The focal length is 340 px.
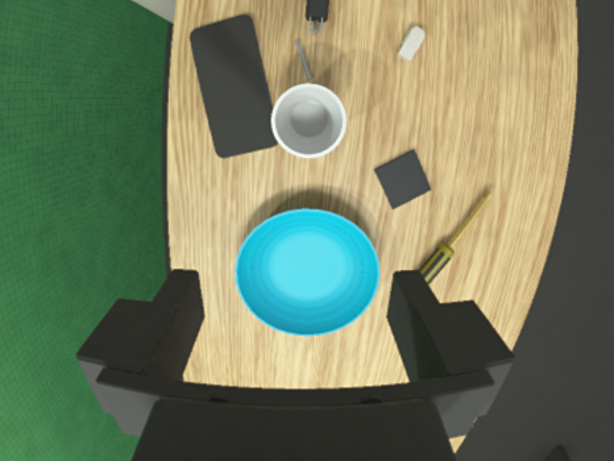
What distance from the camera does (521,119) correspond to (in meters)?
0.359

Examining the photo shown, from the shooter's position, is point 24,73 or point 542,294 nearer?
point 24,73

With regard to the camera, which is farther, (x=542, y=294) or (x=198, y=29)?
(x=542, y=294)

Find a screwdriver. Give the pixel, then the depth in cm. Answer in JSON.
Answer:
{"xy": [446, 249], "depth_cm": 39.8}

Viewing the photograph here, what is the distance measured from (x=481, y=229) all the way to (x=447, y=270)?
7.1 centimetres

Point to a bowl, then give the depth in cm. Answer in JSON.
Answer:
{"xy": [307, 271], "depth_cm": 42.6}

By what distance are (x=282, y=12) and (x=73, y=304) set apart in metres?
0.749

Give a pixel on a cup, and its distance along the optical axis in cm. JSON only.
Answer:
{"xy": [308, 120], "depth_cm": 36.2}

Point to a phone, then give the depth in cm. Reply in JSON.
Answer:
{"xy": [233, 86], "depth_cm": 34.5}

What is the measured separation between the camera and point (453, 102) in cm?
35.5

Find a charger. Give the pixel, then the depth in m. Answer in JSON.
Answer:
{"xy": [316, 9], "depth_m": 0.298}

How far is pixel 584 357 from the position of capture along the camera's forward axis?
1.468 metres

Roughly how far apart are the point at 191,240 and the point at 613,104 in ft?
5.544

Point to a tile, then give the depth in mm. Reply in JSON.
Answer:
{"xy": [402, 179], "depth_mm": 382}

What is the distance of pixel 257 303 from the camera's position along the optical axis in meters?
0.420

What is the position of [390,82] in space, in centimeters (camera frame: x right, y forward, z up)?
(9.6, 35.0, 16.4)

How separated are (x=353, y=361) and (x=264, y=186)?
0.953ft

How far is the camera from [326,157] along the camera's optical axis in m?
0.381

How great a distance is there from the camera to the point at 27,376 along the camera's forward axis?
18.74 inches

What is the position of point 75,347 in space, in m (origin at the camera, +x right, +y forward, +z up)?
(-0.549, 0.661, -0.301)

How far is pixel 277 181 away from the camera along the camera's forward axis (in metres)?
0.391

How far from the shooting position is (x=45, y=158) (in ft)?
1.696

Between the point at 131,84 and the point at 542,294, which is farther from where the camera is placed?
the point at 542,294
